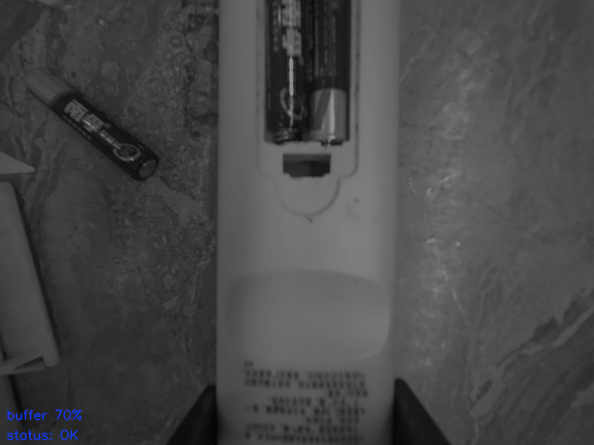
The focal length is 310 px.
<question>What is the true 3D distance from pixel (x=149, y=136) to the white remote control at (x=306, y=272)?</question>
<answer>About 6.9 cm, straight-line.</answer>
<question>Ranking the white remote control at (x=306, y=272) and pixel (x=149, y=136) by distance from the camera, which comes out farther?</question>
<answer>Pixel (x=149, y=136) is further.</answer>
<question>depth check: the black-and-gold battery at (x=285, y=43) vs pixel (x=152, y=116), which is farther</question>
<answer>Pixel (x=152, y=116), I'd say.</answer>
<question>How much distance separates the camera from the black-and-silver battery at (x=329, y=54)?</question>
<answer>I'd estimate 7.8 cm.</answer>
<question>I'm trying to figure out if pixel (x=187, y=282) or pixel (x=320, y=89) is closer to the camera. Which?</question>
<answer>That would be pixel (x=320, y=89).</answer>
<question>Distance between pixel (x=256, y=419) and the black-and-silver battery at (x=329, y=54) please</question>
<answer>About 8.8 cm apart.</answer>
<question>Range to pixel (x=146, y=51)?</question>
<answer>Pixel (x=146, y=51) sits about 10.2 cm away.</answer>
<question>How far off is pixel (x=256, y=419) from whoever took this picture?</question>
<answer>It's roughly 8.0 cm from the lens.</answer>
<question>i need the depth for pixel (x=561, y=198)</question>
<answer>Maybe 9.5 cm.</answer>
